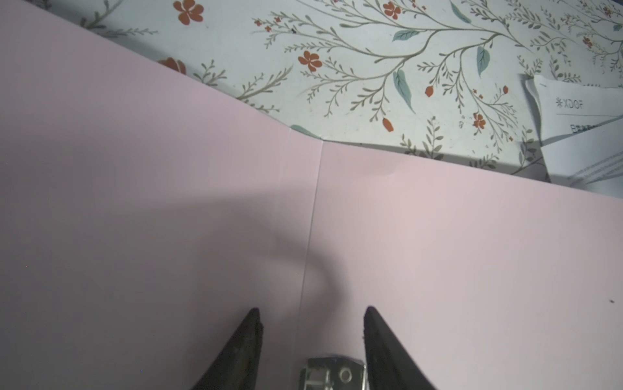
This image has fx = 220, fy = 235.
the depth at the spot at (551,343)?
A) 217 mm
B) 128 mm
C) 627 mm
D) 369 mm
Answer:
B) 128 mm
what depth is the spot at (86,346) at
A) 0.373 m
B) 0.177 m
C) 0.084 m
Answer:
C) 0.084 m
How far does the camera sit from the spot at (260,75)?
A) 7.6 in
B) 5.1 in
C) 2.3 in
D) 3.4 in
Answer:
B) 5.1 in
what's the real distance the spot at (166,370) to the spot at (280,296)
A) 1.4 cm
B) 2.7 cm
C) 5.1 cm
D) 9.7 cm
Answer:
C) 5.1 cm
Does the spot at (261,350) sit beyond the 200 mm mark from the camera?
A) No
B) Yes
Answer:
A) No
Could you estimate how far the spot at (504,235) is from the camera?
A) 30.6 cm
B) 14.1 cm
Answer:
B) 14.1 cm
